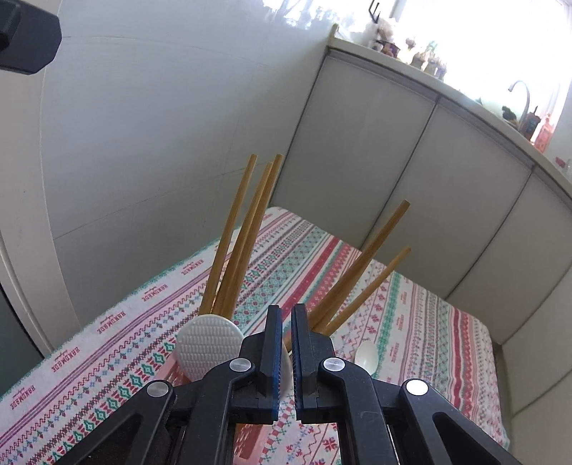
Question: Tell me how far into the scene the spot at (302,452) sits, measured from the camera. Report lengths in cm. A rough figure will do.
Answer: About 16cm

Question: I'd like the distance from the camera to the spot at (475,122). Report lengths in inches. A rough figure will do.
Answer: About 21in

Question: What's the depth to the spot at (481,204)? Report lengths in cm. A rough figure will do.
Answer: About 63cm

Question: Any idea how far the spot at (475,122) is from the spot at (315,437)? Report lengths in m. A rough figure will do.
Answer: About 0.85m

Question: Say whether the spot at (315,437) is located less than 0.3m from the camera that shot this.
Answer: Yes

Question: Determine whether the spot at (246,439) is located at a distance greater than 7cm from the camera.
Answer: Yes

